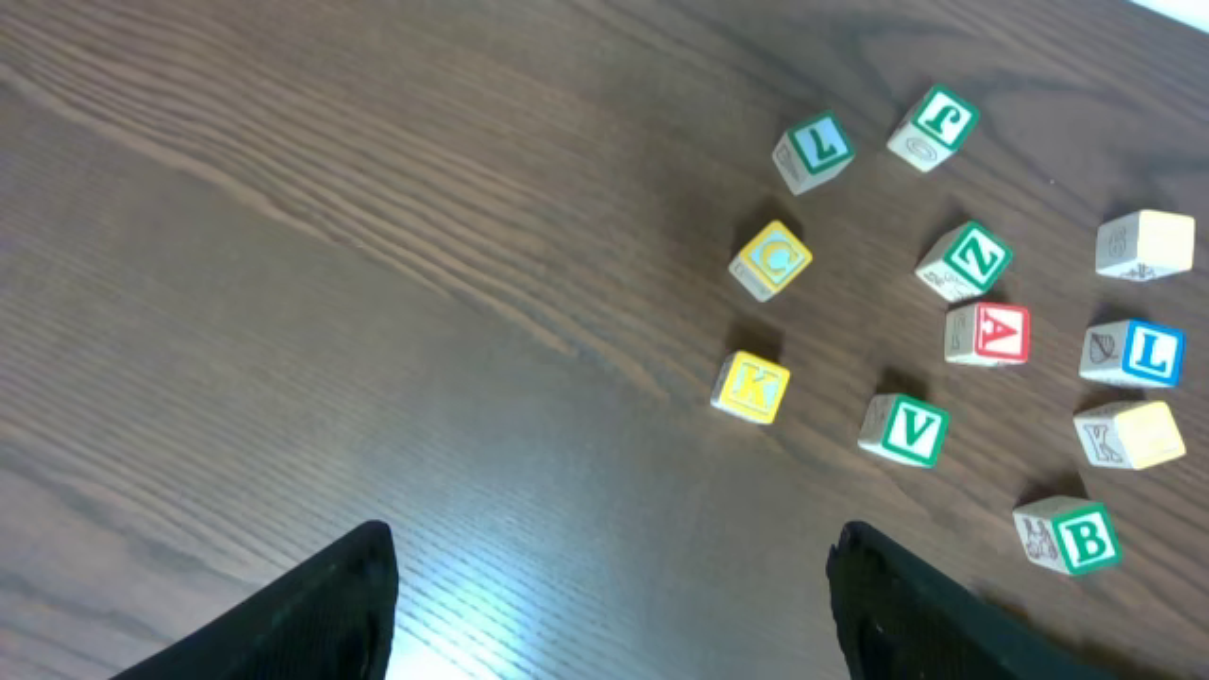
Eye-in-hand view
Prompt: Which direction, left or right as seen in the image, should the yellow cube at x=1130, y=441 be nudged to get it farther from the yellow-faced cube at x=775, y=257?
Response: right

Prompt: Would the yellow cube at x=1130, y=441 mostly fit inside a crop of the image's left half?
Response: no

